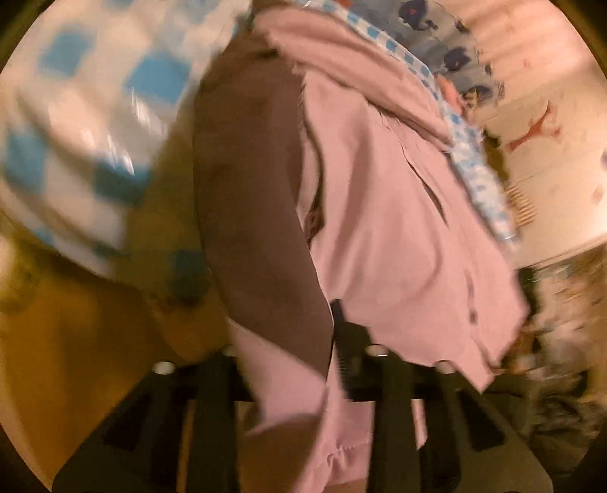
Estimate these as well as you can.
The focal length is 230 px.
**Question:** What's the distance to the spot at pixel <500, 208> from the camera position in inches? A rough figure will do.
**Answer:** 33 inches

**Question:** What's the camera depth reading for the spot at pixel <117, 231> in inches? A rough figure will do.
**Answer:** 7 inches

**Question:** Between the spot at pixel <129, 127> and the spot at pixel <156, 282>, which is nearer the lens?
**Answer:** The spot at pixel <129, 127>

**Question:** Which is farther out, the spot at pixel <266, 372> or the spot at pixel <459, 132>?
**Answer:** The spot at pixel <459, 132>

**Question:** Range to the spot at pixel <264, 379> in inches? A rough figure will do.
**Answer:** 3 inches

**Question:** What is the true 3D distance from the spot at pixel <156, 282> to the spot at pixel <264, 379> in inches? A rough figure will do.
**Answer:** 12 inches

